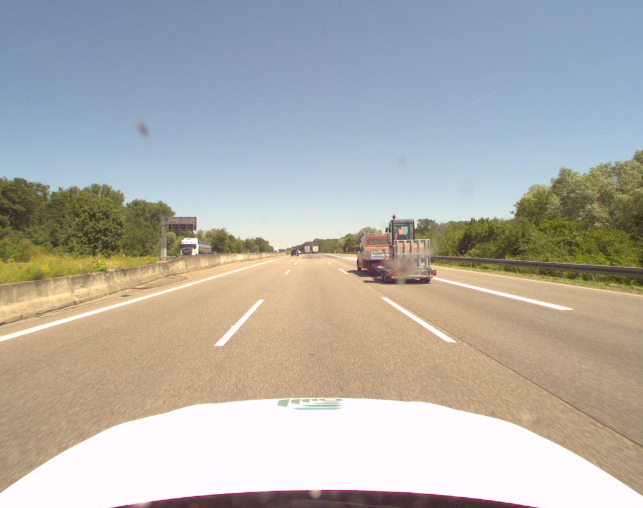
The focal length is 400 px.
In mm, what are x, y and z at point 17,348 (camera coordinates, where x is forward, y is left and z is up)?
(6113, 4780, -1456)

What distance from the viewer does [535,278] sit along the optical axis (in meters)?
18.7

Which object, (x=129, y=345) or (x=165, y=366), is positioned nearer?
(x=165, y=366)

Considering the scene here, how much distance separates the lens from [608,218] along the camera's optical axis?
45.4 m

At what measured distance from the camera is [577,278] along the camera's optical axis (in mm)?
19054

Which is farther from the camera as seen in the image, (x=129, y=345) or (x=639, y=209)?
(x=639, y=209)

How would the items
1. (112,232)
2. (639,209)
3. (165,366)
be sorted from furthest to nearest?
(112,232) > (639,209) > (165,366)

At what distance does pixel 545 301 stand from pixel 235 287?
10934 millimetres

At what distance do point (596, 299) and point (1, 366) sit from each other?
1343 cm

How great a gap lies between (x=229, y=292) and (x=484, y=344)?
1004 cm

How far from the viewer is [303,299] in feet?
40.0

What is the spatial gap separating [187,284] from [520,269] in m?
19.1

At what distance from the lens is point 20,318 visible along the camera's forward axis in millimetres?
9057

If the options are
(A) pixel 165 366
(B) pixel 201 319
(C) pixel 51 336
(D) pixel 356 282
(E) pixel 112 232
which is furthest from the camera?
(E) pixel 112 232

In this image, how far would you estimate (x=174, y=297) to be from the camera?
12915 mm

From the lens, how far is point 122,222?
6265cm

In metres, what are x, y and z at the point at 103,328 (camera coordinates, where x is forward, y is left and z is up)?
(7.85, 4.37, -1.46)

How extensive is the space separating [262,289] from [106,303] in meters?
5.62

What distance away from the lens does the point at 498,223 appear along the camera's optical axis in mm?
36620

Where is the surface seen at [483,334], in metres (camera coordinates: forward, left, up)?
(7.06, -2.77, -1.36)

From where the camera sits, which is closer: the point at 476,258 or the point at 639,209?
the point at 476,258

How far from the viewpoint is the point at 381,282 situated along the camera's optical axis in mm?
17879

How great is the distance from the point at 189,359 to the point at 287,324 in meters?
2.79
